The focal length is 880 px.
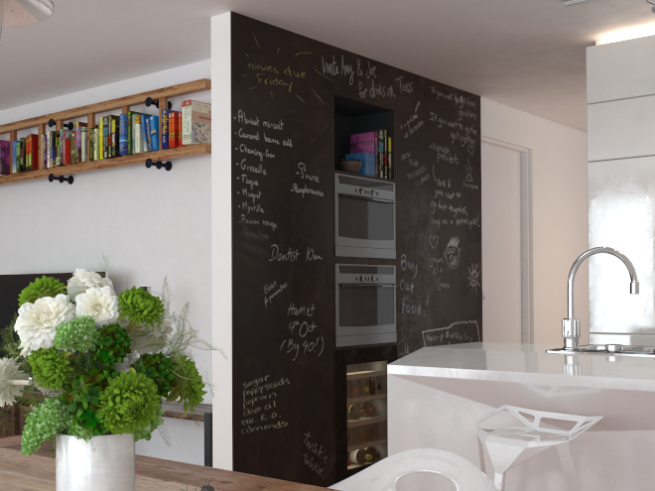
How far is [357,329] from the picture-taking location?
501 centimetres

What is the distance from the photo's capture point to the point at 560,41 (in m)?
4.89

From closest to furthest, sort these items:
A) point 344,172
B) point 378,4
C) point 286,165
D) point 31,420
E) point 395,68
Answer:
point 31,420 → point 378,4 → point 286,165 → point 344,172 → point 395,68

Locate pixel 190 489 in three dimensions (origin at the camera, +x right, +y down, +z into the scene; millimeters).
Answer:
(-280, 498, 1775)

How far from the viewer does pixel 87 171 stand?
569cm

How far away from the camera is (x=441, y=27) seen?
15.1 feet

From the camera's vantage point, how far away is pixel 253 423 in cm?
433

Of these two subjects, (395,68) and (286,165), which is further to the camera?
(395,68)

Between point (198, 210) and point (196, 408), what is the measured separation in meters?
1.16

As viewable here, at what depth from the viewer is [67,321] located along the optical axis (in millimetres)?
1393

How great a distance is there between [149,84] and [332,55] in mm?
1293

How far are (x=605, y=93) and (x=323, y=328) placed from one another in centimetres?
195

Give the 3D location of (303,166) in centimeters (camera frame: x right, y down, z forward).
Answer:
(-13, -42, 470)

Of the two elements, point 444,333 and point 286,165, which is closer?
point 286,165

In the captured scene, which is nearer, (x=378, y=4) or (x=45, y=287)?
(x=45, y=287)

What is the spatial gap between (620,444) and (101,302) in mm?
1899

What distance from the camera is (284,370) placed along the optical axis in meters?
4.52

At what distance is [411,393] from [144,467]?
4.38 feet

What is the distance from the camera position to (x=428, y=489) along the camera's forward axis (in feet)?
10.1

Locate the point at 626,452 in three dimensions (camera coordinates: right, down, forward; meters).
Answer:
(0.93, 0.64, 2.72)

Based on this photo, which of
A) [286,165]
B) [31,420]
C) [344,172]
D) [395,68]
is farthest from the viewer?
[395,68]

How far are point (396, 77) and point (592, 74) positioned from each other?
3.97 feet

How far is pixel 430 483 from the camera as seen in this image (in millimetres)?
3078
